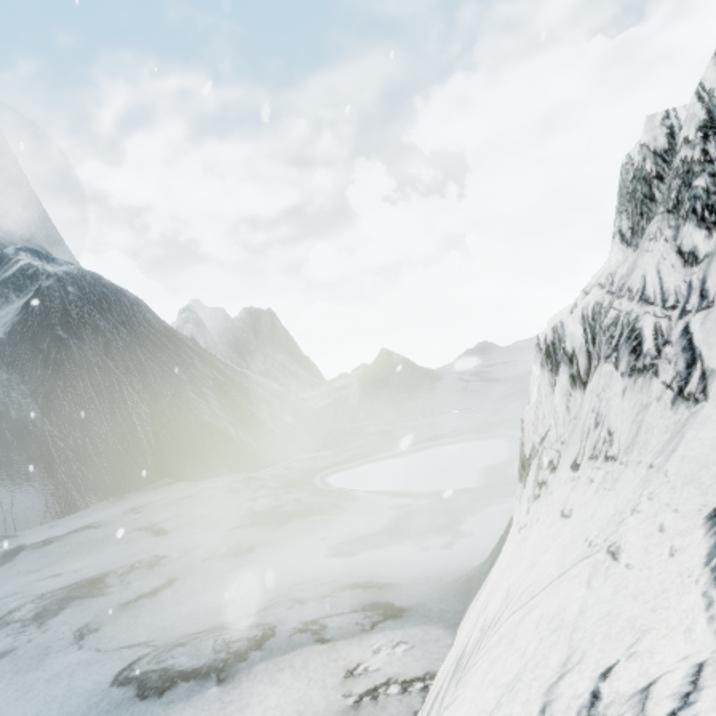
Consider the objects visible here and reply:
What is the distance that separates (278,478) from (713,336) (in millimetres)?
12826

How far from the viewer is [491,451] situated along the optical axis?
1357cm

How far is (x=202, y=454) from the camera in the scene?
1901 centimetres

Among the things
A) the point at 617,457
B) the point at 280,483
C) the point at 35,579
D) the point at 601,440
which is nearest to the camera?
the point at 617,457

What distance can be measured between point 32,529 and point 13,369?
8.07 meters

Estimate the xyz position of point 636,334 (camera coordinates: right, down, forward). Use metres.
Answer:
(1.43, -0.11, 2.71)

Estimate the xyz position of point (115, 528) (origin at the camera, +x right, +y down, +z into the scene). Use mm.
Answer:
(-5785, 4090, 11819)

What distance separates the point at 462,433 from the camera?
16188 millimetres

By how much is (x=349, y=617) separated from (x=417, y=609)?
644 millimetres

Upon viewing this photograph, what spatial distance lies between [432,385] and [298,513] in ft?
64.9

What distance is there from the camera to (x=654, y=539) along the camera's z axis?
183 centimetres

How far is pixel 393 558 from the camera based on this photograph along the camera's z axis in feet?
22.1

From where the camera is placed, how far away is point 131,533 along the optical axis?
36.8ft

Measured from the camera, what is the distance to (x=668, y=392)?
239cm

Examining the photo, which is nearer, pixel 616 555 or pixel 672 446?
pixel 616 555

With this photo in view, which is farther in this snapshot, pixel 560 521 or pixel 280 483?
pixel 280 483

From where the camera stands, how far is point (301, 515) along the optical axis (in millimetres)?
9582

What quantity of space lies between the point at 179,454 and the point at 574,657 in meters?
18.9

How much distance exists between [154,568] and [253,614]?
3.35m

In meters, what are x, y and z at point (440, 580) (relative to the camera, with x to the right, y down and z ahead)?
(0.87, 2.41, 5.44)

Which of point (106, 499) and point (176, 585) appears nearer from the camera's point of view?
point (176, 585)

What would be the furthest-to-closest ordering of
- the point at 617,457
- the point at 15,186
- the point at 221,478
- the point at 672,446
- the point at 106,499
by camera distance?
the point at 15,186, the point at 106,499, the point at 221,478, the point at 617,457, the point at 672,446

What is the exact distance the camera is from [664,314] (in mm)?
2665
